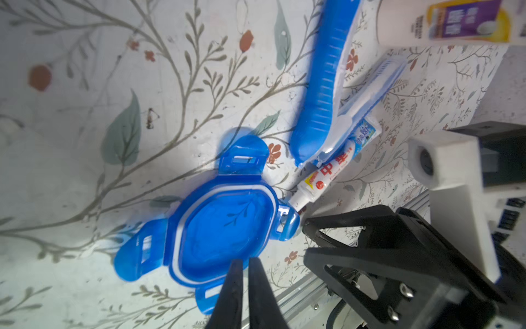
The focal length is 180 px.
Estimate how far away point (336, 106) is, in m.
0.12
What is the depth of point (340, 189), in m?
0.20
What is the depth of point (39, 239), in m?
0.08
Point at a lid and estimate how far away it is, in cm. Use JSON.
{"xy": [222, 225], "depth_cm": 12.4}
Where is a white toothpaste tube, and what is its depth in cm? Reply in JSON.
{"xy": [313, 185], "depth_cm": 15.2}
